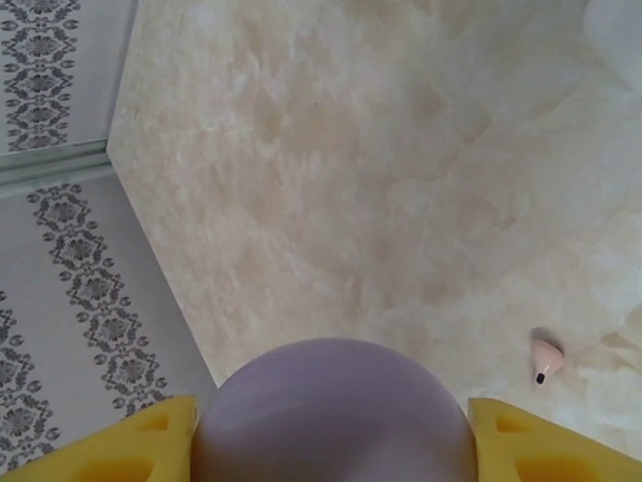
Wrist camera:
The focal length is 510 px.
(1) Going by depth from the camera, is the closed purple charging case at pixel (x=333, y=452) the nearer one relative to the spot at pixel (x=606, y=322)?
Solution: yes
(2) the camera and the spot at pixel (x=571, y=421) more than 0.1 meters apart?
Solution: yes
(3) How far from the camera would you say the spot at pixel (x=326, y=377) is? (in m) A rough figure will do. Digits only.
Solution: 0.08
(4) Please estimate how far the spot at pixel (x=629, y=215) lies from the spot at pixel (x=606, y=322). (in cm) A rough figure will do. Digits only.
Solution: 5
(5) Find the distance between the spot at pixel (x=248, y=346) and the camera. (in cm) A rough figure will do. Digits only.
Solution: 52
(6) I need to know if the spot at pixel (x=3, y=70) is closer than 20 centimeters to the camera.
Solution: no
